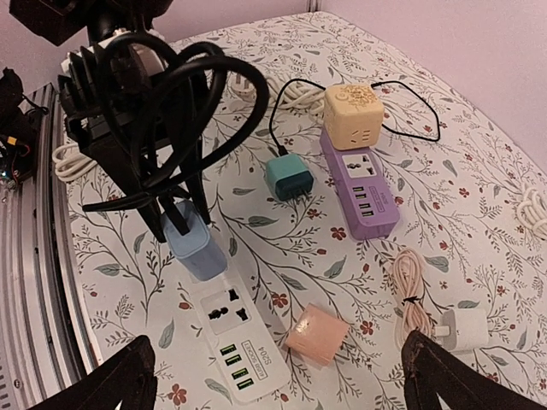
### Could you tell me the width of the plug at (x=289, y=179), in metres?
0.048 meters

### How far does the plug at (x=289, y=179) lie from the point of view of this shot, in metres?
0.314 meters

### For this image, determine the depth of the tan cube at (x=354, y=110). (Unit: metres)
0.285 meters

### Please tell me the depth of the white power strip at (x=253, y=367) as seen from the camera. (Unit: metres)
0.204 meters

